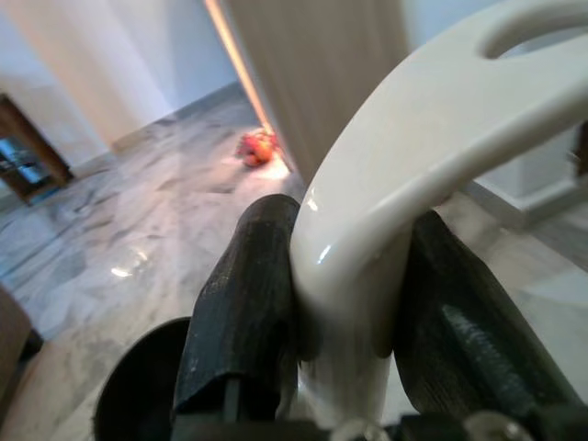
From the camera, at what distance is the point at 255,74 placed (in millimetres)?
1017

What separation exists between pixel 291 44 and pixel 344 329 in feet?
3.401

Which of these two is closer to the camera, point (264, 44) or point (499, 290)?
point (499, 290)

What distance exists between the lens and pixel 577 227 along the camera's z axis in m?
0.926

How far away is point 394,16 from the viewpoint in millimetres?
1004

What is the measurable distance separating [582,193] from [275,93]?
0.843 m

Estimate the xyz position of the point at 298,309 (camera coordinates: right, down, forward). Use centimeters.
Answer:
(0.1, 1.6, 6.4)

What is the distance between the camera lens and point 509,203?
950 millimetres

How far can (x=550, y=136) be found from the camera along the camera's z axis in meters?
0.057

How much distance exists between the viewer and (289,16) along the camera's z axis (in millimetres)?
946

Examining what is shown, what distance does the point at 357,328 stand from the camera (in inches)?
2.52

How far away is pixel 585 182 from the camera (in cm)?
91.5

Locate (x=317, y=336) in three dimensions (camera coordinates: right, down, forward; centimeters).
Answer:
(0.4, 2.2, 6.6)

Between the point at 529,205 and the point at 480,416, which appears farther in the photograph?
the point at 529,205

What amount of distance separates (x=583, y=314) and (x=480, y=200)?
37.6cm

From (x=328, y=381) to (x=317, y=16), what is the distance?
3.412ft

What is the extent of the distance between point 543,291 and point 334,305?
99.3 cm

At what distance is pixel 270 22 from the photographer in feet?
3.105

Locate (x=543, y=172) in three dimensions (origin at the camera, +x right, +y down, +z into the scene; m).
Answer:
(0.589, -0.100, 0.874)

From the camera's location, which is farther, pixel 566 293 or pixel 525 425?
pixel 566 293

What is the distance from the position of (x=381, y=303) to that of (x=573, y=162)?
105.6 cm
